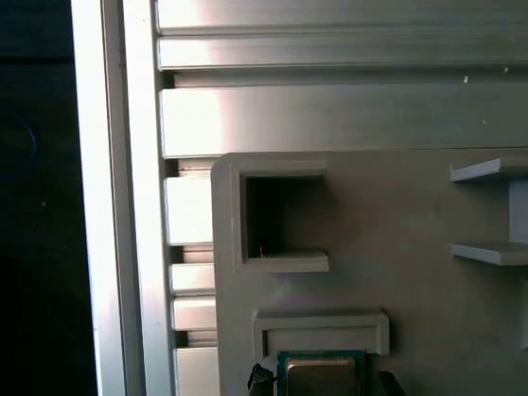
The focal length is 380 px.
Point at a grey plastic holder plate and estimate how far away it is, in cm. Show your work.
Pixel: (314, 329)
Edges: (253, 335), (388, 334)
Apparent size = √((388 - 253)² + (335 - 334)²) = 135 px
Physical size ≈ 5.8 cm
Depth = focal length × physical size / apparent size = 380 × 5.8 / 135 = 16.3 cm
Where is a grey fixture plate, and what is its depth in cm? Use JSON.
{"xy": [388, 213], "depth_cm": 16.9}
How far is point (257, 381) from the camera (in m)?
0.136
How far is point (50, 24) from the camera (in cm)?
97.5
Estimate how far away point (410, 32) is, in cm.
17.1
